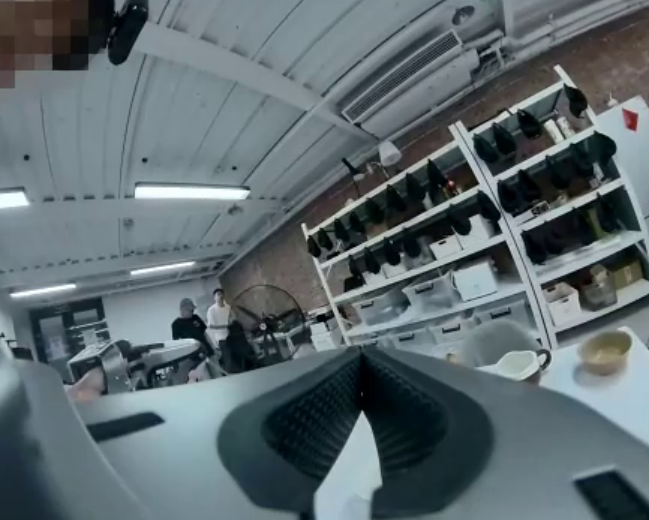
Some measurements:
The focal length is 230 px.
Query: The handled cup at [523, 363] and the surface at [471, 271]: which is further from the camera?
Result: the surface at [471, 271]
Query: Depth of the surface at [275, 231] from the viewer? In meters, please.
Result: about 5.42 m
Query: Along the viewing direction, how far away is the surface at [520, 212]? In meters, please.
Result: about 1.51 m
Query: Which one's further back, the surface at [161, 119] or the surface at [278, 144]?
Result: the surface at [278, 144]
